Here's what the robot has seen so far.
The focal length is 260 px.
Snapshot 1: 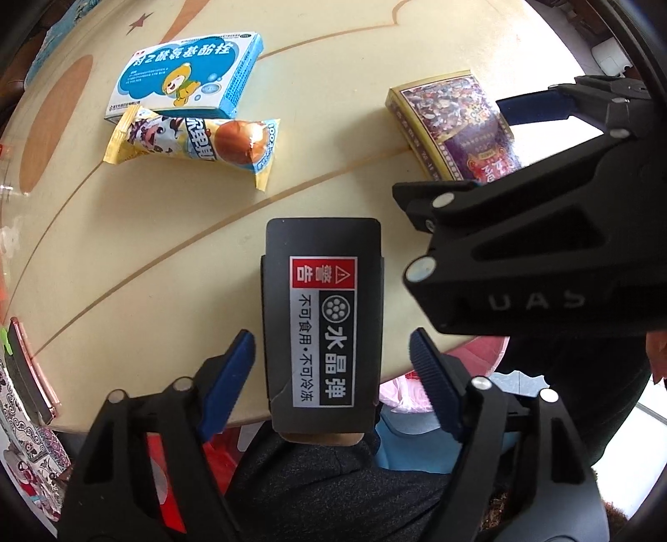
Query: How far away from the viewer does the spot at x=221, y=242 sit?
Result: 0.131 m
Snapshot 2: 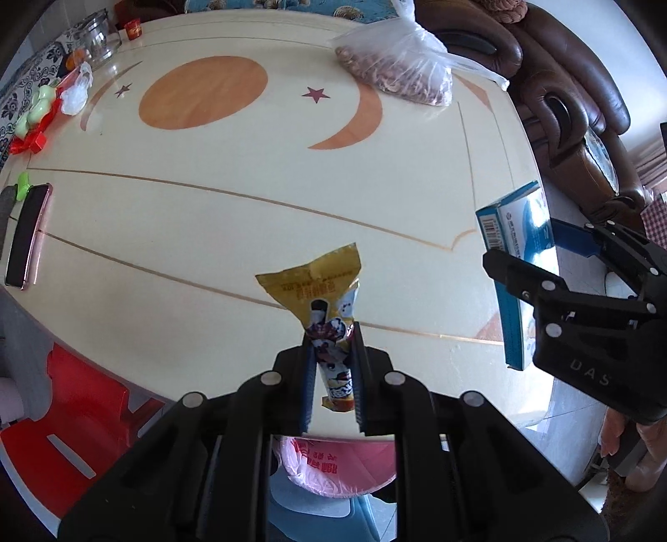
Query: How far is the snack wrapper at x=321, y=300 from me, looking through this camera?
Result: 0.095 m
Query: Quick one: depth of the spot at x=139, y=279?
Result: 0.205 m
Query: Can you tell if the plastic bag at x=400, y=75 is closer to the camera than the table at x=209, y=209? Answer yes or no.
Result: no
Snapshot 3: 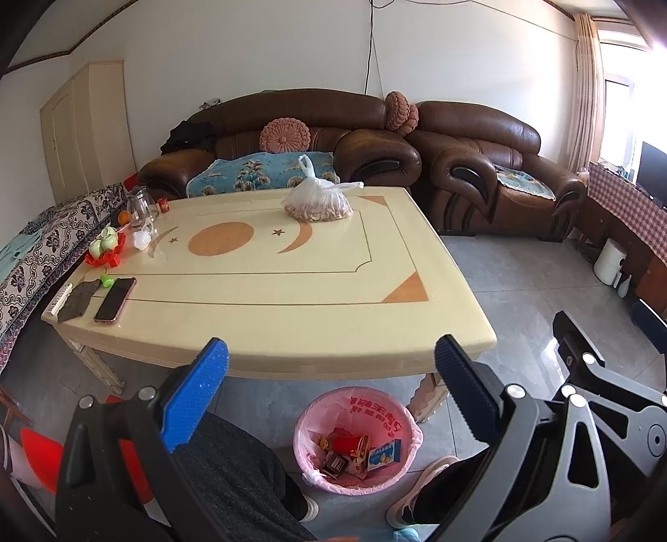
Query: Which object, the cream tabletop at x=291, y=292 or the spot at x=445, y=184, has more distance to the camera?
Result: the spot at x=445, y=184
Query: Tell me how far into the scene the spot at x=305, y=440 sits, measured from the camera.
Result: 0.459 m
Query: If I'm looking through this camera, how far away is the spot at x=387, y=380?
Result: 0.828 m
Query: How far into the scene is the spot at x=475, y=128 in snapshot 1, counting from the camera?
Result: 0.104 m
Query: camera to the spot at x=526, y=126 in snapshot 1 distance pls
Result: 0.124 m
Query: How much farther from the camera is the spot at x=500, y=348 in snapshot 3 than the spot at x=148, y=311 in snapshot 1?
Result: 0.749 m
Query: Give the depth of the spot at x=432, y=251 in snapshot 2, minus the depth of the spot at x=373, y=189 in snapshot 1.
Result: 0.144 m
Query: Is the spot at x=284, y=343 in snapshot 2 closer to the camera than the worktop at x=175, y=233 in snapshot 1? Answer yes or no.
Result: no
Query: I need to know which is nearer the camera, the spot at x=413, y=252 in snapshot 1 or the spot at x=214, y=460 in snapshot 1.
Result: the spot at x=413, y=252 in snapshot 1
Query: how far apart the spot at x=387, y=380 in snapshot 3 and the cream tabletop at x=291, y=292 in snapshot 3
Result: 0.537 m
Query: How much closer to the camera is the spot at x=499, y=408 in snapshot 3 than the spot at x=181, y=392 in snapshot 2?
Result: 0.128 m
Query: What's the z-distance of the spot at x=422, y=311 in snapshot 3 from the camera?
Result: 0.471 m
